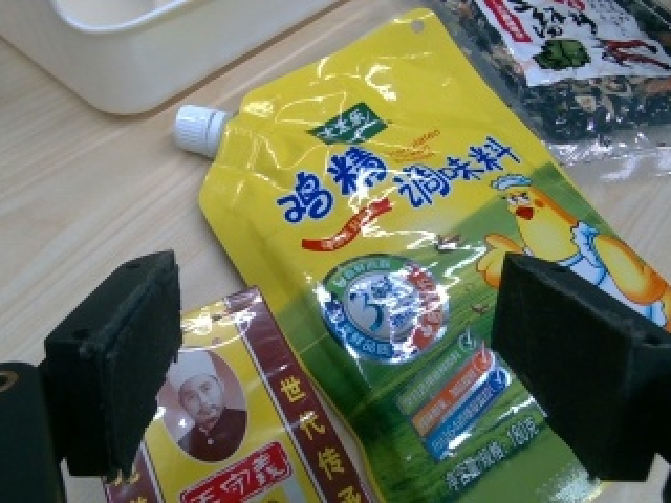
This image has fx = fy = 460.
| the yellow spouted pouch at pixel column 441, row 260 distance from viewpoint | 16 centimetres |
| pixel column 363, row 457 vs pixel column 97, row 392 closest | pixel column 97, row 392 |
| nearer to lens (pixel column 644, row 353 / the small red-and-yellow packet at pixel column 246, row 441) | pixel column 644, row 353 |
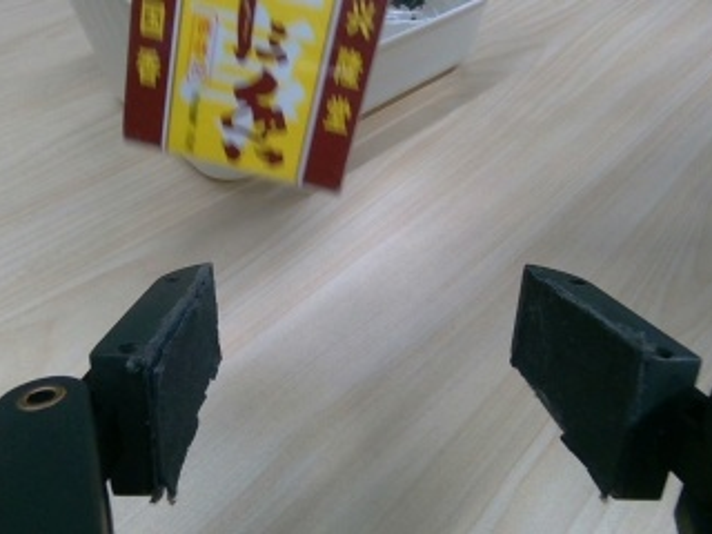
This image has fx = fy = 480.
| pixel column 690, row 499 distance from viewpoint | 7 centimetres |
| pixel column 517, row 36 vs pixel column 167, row 512 closest | pixel column 167, row 512 |
| nearer to lens (pixel column 372, row 457 / pixel column 319, row 265) | pixel column 372, row 457 |
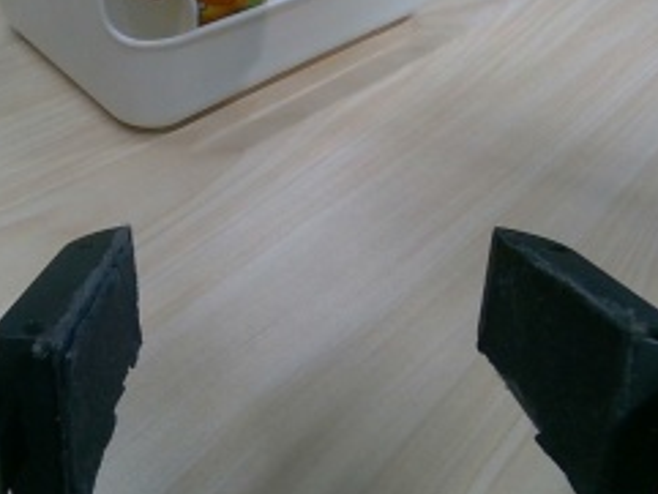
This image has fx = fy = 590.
| pixel column 645, row 241 distance from viewpoint | 27 centimetres |
| the white bin at pixel column 156, row 69 vs pixel column 102, row 473 closest | pixel column 102, row 473 |
| nearer to lens (pixel column 394, row 331 / pixel column 162, row 386) | pixel column 162, row 386 |
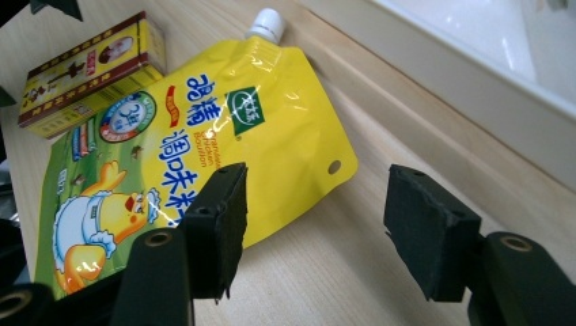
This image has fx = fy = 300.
| the tray wall at pixel column 442, row 75 distance from viewpoint | 13 centimetres |
| pixel column 101, row 302 vs the pouch at pixel column 204, row 116 closest | pixel column 101, row 302 |
| nearer to lens (pixel column 152, row 136 / pixel column 489, row 102) | pixel column 489, row 102 |
